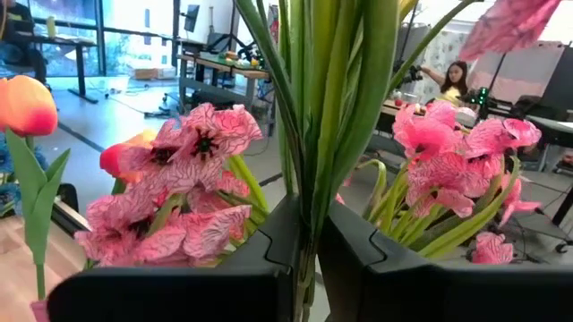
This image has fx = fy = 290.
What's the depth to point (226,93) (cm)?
Roughly 337.1 cm from the viewpoint.
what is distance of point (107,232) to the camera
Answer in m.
Its depth is about 0.140 m.
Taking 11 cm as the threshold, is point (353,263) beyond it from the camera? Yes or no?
No
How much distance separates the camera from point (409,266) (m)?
0.058 m from the camera.
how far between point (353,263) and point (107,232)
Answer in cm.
Roughly 12.6 cm in a straight line.
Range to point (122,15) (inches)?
Estimated at 169.4 in.
